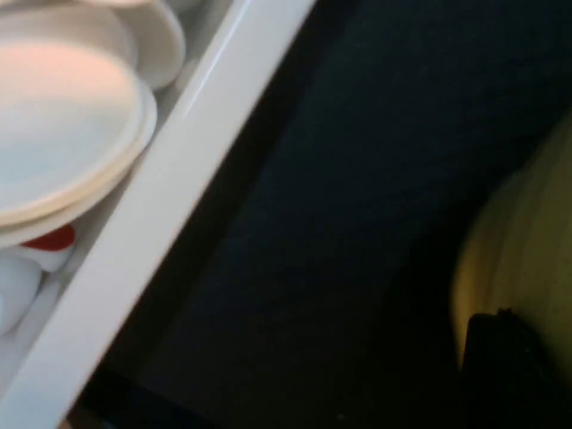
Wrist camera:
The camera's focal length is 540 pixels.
The real-world distance between pixel (176, 207) and pixel (175, 322) is approximately 4.2 in.
The distance separating pixel (569, 19) and pixel (303, 249) is roughly 5.5 in.
Of the two, pixel (175, 322) and pixel (176, 207), the farther is pixel (175, 322).
In the real scene, pixel (334, 96) and pixel (190, 312) are separated by 3.9 in, point to point.
